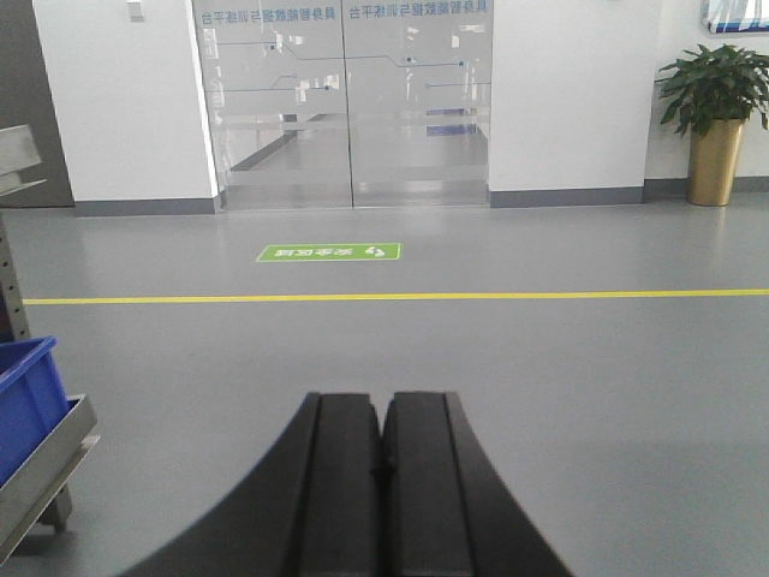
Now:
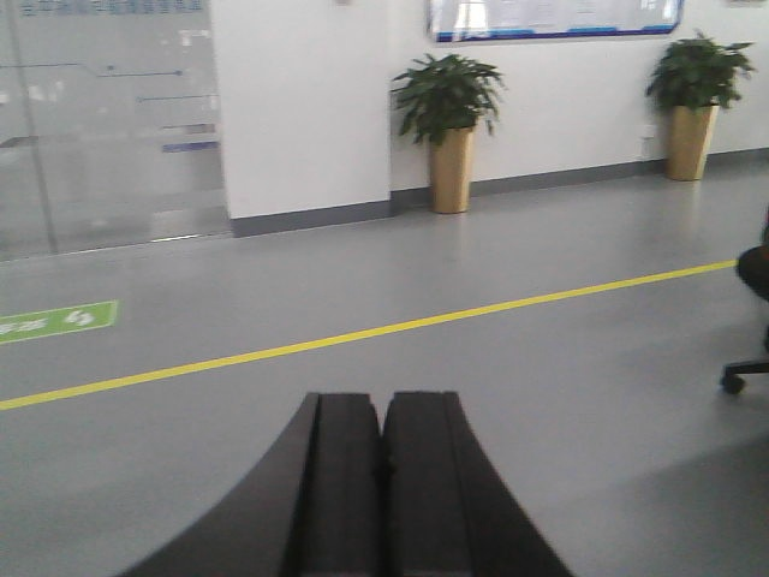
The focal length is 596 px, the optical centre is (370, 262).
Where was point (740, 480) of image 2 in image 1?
out of view
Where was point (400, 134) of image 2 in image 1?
[662, 122]
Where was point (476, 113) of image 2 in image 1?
[749, 105]
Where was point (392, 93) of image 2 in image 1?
[657, 83]
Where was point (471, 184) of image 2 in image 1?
[735, 178]
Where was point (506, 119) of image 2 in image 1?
out of view
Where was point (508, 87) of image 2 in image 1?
out of view
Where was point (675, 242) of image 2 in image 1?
out of view
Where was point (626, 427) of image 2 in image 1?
out of view
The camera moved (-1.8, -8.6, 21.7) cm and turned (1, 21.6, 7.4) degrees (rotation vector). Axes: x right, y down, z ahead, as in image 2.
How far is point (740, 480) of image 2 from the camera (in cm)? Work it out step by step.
Match in image 1: out of view, so can't triangulate
Estimated depth: about 141.9 cm
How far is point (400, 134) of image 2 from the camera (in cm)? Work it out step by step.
Match in image 1: (662, 122)
Lens distortion: small
Corrected for the turn = (662, 122) rotated by (-1, -21.6, -7.4) degrees = (400, 127)
Shift in y = 127 - 134 = -7 px, too small to triangulate
Estimated depth: about 385.2 cm
